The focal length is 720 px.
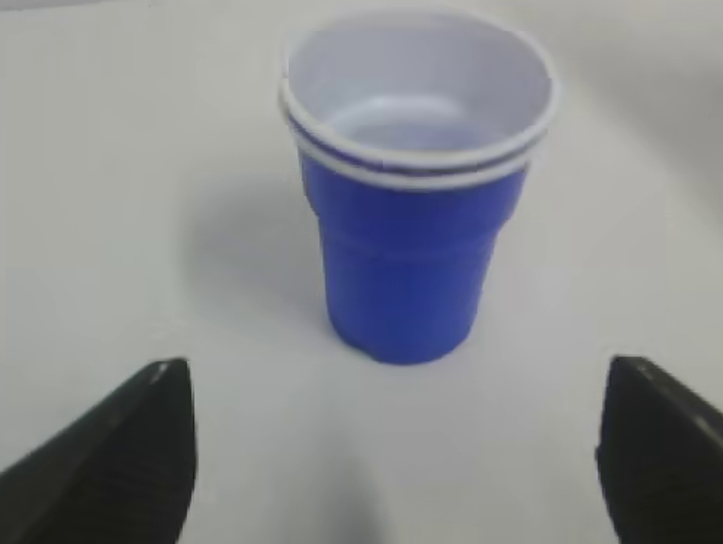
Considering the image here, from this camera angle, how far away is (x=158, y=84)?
32.9 centimetres

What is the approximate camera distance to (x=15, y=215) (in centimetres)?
26.8

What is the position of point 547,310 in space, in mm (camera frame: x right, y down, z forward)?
(62, 13, 243)

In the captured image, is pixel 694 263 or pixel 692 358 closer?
pixel 692 358

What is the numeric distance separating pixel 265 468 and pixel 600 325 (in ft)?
0.380

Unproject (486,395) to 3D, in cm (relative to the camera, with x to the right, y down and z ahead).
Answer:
(3.8, 3.7, 22.0)

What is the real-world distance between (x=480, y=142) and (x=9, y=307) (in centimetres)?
15.9

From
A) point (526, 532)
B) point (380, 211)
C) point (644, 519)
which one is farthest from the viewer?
point (526, 532)

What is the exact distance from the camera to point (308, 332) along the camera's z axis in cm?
23.5

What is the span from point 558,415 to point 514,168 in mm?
83

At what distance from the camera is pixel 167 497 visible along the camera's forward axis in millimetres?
99

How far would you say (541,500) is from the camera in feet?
0.650

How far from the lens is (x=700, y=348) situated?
233mm

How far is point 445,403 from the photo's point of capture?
0.714 feet

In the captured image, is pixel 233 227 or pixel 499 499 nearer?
pixel 499 499

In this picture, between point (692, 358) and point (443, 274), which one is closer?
point (443, 274)

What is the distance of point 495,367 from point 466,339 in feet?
0.044

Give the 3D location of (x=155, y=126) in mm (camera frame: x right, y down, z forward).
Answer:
(-87, -62, 308)

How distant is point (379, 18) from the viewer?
20.1 centimetres

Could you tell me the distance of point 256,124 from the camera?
0.310m

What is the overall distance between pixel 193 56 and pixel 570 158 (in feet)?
0.603

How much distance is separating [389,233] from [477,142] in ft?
0.170

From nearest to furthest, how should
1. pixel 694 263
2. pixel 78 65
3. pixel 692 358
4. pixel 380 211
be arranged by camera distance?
pixel 380 211 < pixel 692 358 < pixel 694 263 < pixel 78 65
